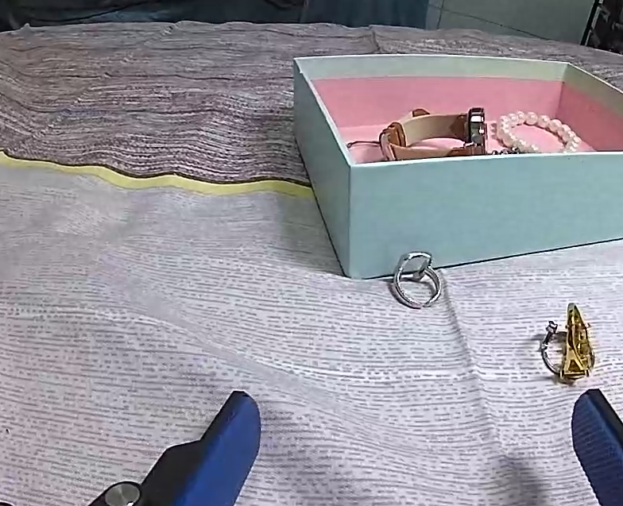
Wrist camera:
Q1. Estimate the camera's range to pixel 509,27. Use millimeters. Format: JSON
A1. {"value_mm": 1307}

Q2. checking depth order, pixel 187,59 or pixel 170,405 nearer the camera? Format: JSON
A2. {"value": "pixel 170,405"}

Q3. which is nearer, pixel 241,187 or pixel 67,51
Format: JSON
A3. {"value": "pixel 241,187"}

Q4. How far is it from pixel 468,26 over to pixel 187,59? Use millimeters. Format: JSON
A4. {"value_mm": 1253}

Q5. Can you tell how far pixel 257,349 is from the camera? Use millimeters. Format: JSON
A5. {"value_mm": 152}

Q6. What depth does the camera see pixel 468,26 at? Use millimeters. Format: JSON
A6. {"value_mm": 1370}

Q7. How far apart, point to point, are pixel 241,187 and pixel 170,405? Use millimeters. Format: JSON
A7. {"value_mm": 136}

